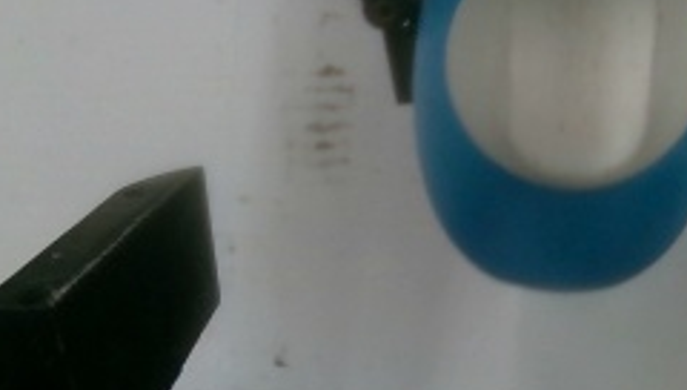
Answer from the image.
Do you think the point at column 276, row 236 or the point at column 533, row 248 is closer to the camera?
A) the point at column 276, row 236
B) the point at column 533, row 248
B
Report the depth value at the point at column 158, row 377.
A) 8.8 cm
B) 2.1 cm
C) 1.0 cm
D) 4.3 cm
A
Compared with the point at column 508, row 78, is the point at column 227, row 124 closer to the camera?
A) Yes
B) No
B
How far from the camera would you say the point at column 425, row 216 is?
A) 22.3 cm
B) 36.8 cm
B
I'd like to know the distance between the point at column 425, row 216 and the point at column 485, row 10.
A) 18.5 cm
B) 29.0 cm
B
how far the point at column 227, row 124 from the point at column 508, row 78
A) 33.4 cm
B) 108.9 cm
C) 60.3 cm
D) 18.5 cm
A
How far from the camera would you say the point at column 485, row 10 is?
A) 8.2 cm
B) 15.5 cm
A
